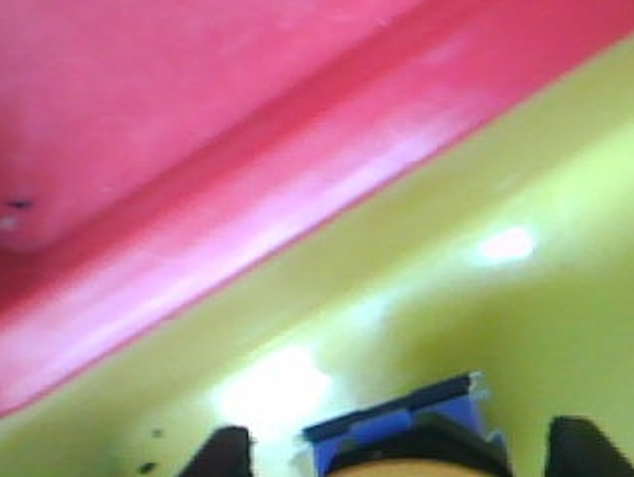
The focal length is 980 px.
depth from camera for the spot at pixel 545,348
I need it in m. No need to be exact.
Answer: Looks like 0.16 m.
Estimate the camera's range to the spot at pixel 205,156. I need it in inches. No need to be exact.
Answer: Maybe 6 in.
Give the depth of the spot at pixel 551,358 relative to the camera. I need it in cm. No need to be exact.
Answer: Somewhere near 16 cm.
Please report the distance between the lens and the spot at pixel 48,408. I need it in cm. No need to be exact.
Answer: Approximately 16 cm.
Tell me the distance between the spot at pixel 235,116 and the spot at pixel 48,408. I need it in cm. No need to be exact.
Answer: It's about 6 cm.
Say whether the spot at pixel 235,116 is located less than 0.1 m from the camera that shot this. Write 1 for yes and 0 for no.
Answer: 0
